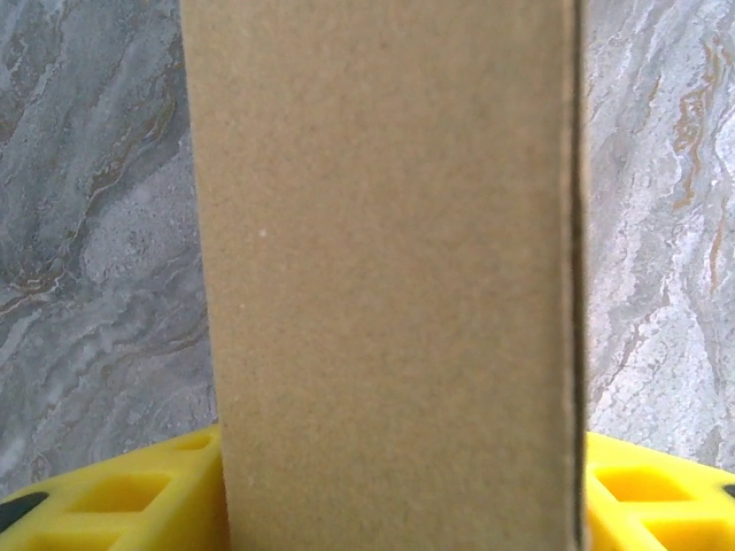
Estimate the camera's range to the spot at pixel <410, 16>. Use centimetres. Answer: 5.1 centimetres.
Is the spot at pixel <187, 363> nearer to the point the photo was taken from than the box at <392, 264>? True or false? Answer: False.
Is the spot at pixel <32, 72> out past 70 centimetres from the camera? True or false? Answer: False.
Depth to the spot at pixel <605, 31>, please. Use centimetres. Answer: 21.3 centimetres.
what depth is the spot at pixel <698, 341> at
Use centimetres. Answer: 20.3 centimetres.
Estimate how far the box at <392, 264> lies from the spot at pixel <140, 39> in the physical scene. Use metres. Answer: 0.301 metres.
